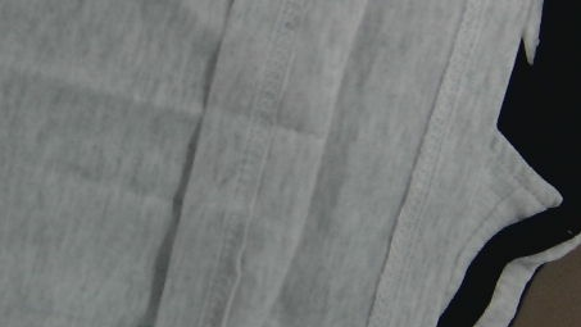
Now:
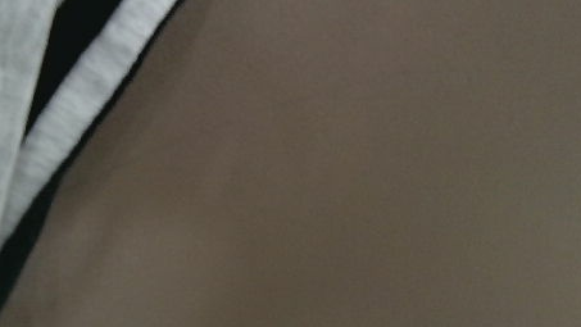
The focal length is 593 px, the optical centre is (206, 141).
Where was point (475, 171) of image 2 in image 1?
out of view
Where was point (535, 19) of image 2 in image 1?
out of view
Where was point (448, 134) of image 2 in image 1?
out of view
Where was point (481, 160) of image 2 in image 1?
out of view
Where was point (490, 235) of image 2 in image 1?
out of view
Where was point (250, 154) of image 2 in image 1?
out of view
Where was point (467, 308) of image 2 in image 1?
out of view
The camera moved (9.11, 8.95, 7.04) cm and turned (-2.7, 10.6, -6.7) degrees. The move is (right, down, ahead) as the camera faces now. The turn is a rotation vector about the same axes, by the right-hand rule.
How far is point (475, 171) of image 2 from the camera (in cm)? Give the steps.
In image 1: out of view, so can't triangulate
Estimated depth ~ 20.7 cm
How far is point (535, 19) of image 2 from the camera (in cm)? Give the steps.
In image 1: out of view, so can't triangulate
Estimated depth ~ 20.1 cm
